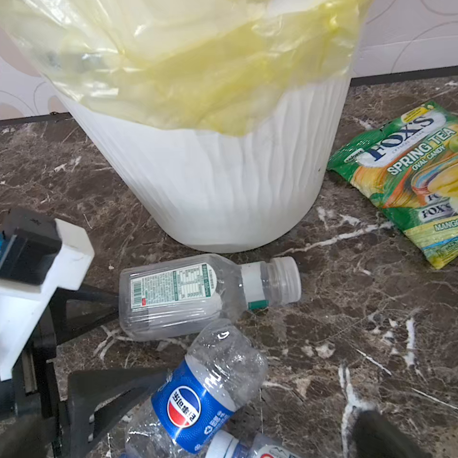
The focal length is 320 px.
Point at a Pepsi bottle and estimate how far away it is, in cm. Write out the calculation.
Pixel: (217, 378)
Edges: (154, 394), (205, 444)
Apparent size = sqrt((205 - 154)^2 + (444 - 394)^2) = 71 px
Actual size: about 5.1 cm
Depth = focal length * actual size / apparent size = 320 * 5.1 / 71 = 23.0 cm
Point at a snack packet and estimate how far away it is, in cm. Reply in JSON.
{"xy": [445, 182], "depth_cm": 29.3}
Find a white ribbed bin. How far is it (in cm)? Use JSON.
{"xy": [227, 192], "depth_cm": 24.4}
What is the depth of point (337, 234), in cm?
33.0
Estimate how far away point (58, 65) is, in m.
0.137
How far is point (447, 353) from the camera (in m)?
0.265
